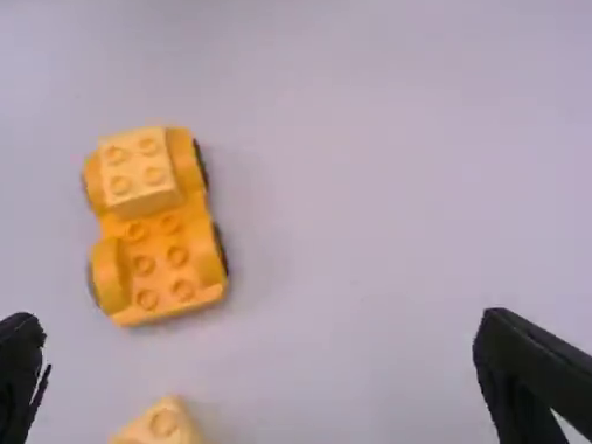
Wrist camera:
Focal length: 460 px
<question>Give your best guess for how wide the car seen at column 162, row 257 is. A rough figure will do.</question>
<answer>5 cm</answer>
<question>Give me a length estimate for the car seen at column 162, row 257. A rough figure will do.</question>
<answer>9 cm</answer>
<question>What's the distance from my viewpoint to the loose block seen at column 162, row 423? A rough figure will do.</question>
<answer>18 cm</answer>
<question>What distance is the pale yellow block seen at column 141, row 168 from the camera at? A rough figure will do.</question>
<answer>21 cm</answer>
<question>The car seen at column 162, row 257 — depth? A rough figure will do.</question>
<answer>21 cm</answer>
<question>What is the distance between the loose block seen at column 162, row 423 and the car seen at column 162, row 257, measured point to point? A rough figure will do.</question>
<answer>7 cm</answer>
